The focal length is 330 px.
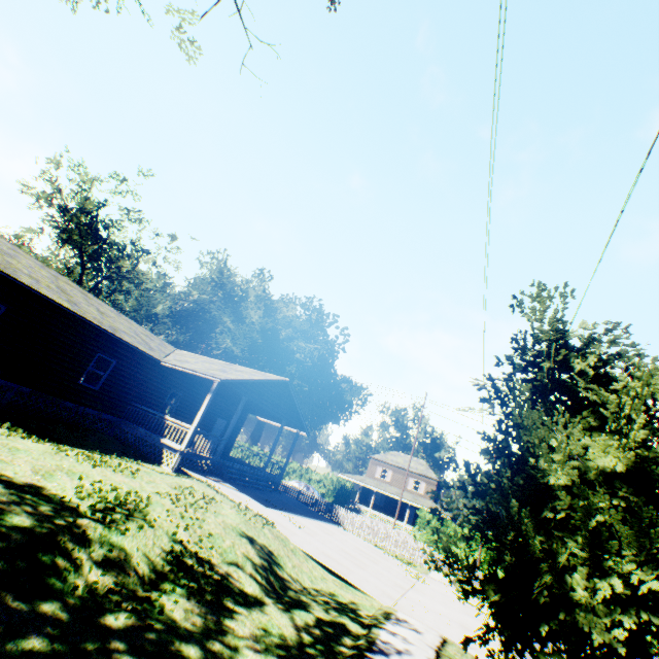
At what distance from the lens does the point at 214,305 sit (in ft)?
242

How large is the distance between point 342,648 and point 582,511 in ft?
19.3

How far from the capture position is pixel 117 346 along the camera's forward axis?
16703 millimetres

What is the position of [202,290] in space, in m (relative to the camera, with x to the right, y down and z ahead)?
(-28.34, -8.61, 73.44)

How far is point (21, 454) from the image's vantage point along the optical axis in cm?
760

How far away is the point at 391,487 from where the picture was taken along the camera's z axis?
1909 inches

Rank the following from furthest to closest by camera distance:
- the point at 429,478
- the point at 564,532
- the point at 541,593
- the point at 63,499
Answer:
the point at 429,478 → the point at 63,499 → the point at 564,532 → the point at 541,593

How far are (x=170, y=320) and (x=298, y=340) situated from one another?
28817 millimetres

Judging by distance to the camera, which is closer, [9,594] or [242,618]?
[9,594]

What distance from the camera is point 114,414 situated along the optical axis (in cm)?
1709

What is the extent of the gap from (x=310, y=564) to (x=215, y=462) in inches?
329

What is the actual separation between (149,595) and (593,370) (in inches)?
301

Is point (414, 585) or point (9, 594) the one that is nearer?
point (9, 594)

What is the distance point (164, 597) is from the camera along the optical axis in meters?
5.51

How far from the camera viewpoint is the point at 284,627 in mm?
6363

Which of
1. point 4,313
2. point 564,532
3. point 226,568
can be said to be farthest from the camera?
point 4,313

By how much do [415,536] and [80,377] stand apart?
1364 inches

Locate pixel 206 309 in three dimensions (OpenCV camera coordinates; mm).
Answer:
(-25931, -4231, 69438)

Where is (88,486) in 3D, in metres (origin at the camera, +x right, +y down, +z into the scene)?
(-5.48, 3.56, 7.47)

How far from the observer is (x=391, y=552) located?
849 inches

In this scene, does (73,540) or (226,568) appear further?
(226,568)

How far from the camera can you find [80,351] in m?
15.2

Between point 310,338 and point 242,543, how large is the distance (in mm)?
61639
